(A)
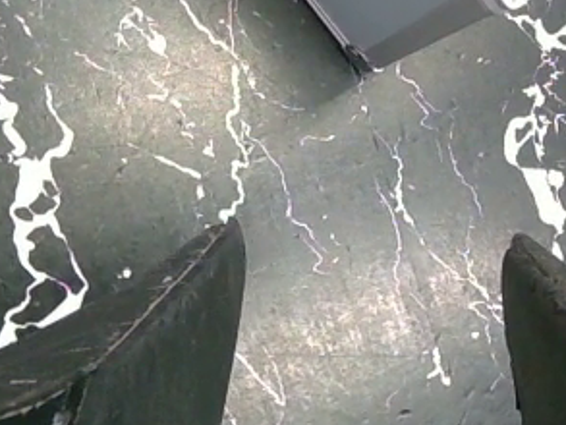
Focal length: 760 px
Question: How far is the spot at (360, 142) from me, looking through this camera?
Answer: 11.4 in

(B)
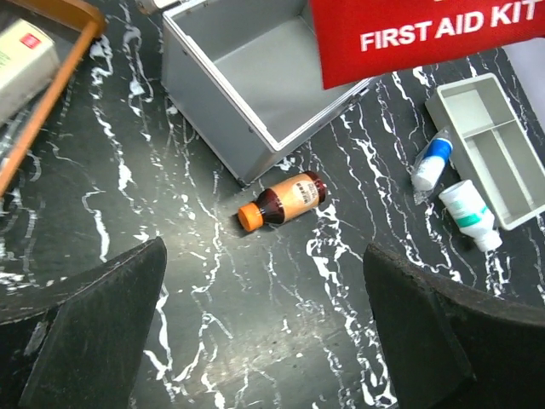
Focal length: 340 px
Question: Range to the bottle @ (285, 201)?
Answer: 14.3 in

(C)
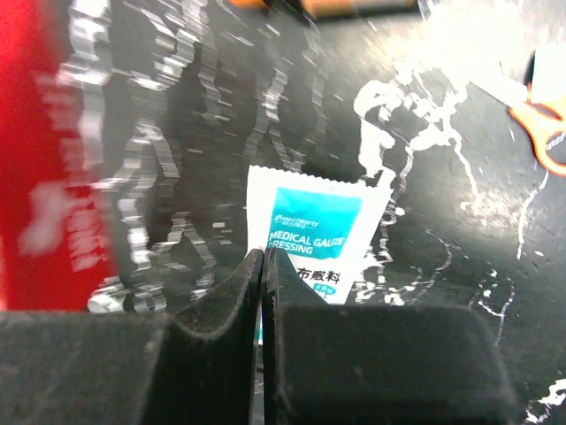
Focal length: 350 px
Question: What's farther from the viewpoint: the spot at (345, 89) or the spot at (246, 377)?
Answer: the spot at (345, 89)

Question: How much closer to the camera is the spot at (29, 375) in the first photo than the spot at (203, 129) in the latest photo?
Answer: 5.6 in

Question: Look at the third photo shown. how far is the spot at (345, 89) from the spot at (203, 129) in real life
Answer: 3.7 in

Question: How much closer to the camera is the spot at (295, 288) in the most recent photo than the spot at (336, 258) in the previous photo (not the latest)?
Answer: 12.5 in

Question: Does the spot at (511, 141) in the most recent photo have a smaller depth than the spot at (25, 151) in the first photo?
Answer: yes

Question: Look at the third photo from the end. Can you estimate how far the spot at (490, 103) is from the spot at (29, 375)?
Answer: 9.9 in

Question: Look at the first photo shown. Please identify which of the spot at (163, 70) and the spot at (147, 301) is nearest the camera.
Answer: the spot at (147, 301)

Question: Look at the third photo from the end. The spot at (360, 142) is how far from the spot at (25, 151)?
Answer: 4.7 in

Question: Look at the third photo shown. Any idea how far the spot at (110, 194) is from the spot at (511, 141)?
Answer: 10.5 in

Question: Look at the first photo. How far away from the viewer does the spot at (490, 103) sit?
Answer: 11.8 in

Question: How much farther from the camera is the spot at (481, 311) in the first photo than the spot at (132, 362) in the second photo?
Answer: 7.4 in

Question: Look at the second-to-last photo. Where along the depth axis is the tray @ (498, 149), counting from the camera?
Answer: 20.5 in

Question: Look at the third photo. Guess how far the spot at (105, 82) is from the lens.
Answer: 9.3 in

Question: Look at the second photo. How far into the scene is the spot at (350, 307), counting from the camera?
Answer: 16.0 in

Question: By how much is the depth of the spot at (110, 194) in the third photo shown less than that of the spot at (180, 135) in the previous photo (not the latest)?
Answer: 5.0 in

